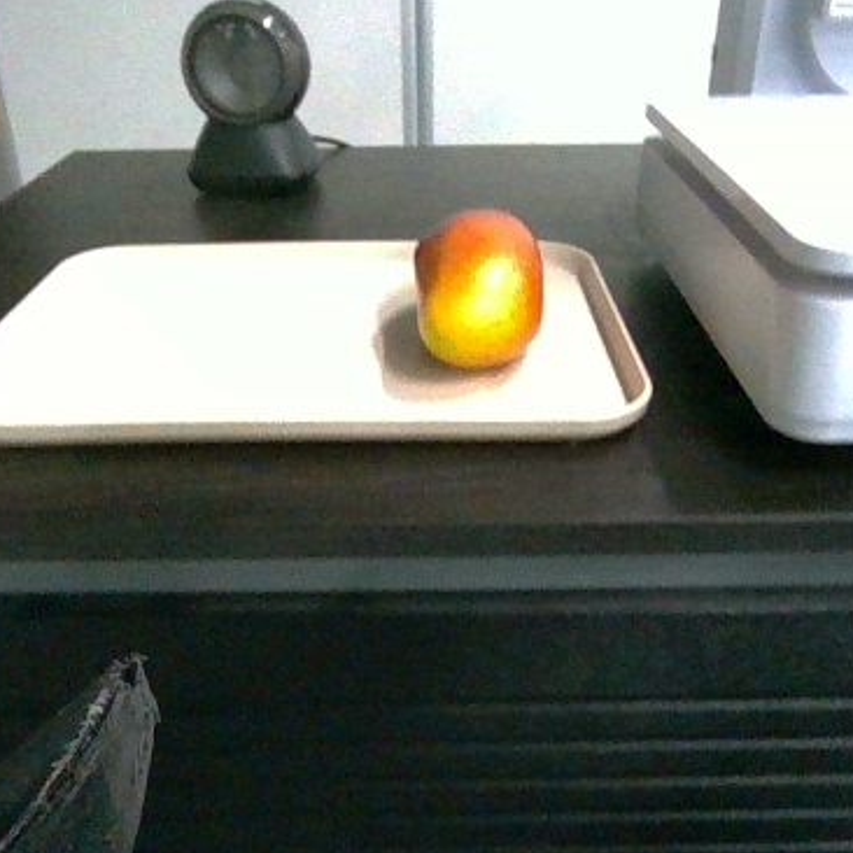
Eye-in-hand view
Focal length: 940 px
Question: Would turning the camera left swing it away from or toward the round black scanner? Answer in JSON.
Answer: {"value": "toward"}

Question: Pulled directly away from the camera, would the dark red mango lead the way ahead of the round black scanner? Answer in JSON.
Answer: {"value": "no"}

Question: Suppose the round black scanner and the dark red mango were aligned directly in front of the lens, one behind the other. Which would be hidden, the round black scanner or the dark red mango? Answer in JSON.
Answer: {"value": "the round black scanner"}

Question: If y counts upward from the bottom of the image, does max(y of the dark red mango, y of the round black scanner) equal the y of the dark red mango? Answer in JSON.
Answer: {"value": "no"}

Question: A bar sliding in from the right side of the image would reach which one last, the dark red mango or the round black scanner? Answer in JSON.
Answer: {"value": "the round black scanner"}

